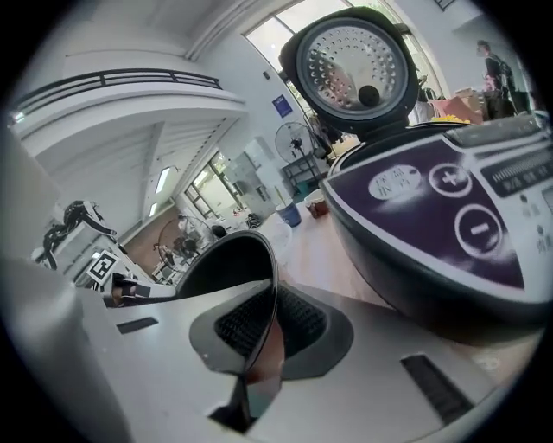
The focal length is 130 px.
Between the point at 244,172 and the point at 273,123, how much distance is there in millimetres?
1363

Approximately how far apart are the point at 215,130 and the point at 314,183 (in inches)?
118.54

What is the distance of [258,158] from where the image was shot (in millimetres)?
2929

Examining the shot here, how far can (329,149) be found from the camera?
2.401m

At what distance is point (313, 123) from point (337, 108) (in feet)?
8.993

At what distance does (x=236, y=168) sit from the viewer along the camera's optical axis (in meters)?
3.150

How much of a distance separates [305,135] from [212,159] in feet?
10.311

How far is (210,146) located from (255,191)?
6.541ft

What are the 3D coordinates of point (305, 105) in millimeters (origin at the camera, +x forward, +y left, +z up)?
(2264, -639, 2448)

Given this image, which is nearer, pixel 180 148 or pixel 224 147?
pixel 180 148

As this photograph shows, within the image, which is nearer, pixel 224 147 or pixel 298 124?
pixel 298 124

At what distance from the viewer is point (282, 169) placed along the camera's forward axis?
9.618ft

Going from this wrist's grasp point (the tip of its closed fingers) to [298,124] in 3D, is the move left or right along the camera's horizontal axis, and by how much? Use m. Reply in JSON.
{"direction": "right", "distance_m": 0.499}

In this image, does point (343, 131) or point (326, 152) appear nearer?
point (343, 131)

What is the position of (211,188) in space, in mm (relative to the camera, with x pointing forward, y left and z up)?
(4732, 2515, 1187)

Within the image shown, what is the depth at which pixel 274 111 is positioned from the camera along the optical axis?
245.0cm

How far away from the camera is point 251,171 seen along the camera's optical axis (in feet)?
10.088

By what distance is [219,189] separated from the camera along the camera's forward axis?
4614 millimetres

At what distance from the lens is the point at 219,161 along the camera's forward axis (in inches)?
155.47

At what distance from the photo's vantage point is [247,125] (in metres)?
2.800

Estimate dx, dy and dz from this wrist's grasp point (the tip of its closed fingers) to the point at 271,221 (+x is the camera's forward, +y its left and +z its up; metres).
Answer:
(0.558, 0.014, 0.041)

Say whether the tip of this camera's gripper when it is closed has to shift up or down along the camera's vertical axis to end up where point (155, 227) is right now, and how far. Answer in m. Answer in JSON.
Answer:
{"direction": "down", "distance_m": 0.310}

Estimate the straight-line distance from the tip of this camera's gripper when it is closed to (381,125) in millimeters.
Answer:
358

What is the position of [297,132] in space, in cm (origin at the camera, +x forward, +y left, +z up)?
(256.6, -48.2, 189.3)

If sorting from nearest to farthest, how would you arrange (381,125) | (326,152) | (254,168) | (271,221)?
(381,125)
(271,221)
(326,152)
(254,168)

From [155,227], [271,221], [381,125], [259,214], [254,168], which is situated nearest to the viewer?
[381,125]

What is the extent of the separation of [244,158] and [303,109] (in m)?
1.755
